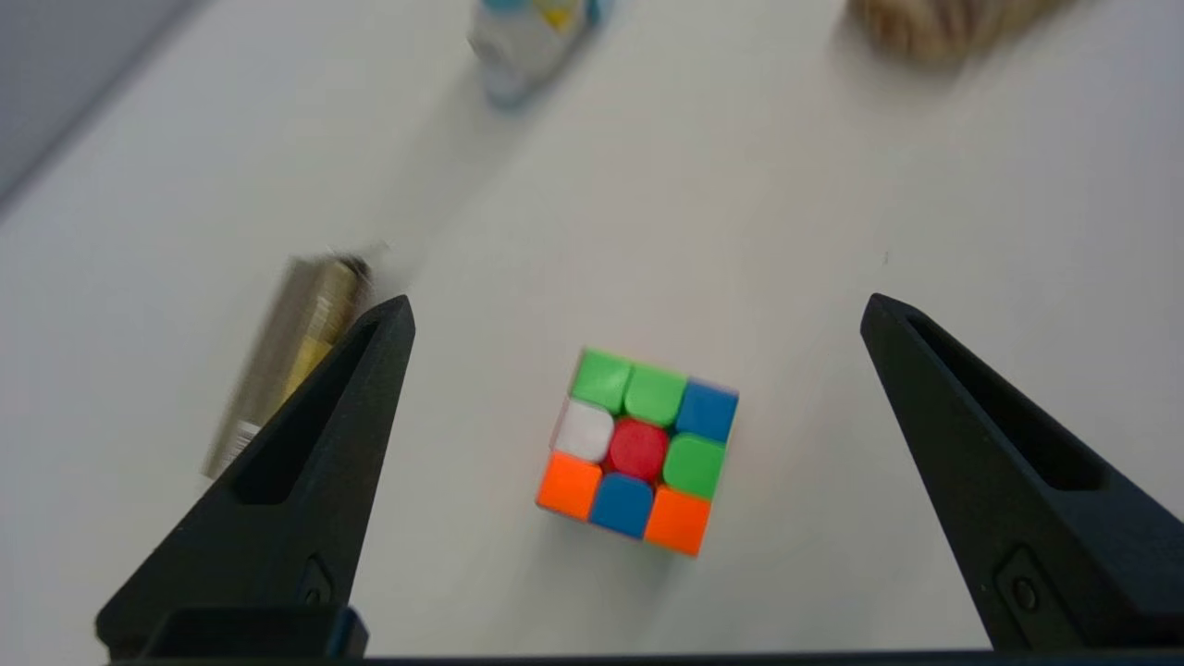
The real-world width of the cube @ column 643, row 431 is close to 6cm.
